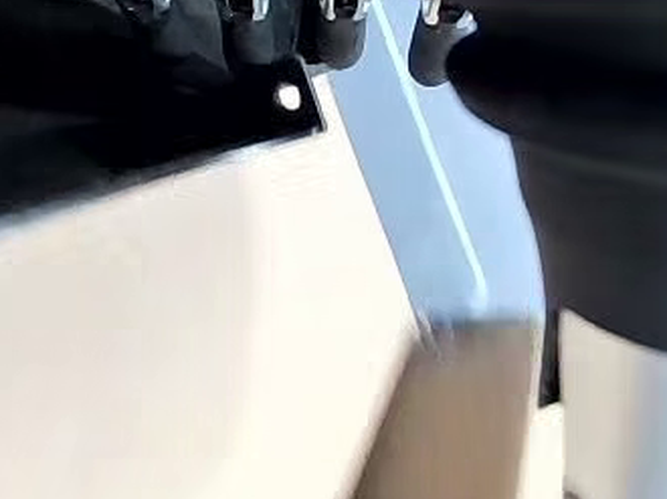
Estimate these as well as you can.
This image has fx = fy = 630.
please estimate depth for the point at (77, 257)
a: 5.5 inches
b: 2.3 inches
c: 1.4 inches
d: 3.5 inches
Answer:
d
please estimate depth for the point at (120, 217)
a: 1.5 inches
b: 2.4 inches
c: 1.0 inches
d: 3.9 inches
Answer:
d
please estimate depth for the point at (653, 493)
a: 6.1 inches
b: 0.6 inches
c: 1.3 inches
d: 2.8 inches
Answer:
d
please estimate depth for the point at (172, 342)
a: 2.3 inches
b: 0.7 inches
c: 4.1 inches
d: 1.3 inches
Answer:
c
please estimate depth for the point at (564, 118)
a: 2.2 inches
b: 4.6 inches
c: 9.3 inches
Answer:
a
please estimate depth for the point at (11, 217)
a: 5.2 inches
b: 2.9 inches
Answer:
b
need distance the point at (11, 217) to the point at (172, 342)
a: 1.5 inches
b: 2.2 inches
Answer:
a
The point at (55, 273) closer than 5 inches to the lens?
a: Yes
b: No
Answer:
a
